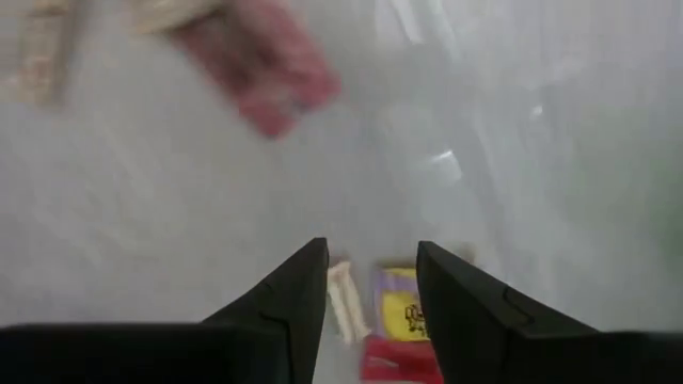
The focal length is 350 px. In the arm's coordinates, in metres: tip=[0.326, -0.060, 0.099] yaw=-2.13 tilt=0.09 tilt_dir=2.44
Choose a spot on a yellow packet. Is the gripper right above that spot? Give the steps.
Yellow packet: at (397, 310)
Where the gripper would land: (363, 147)
Offset right in the image ≈ 0.029 m
Offset up in the image ≈ -0.127 m
Image right, in the arm's axes = (cos(yaw), sin(yaw)) = (cos(-2.13), sin(-2.13)) = (-0.531, -0.848)
Image up, in the arm's axes = (-sin(yaw), cos(yaw)) = (0.848, -0.531)
Move = offset right × image right + offset up × image up = 0.029 × (-0.531, -0.848) + (-0.127) × (0.848, -0.531) = (-0.123, 0.043) m
New position = tip + move = (0.326, -0.060) + (-0.123, 0.043) = (0.203, -0.017) m
Distance to move = √((-0.123)² + 0.043²) = 0.130 m
Lined up (within 0.02 m)? 0.130 ≥ 0.02, so no
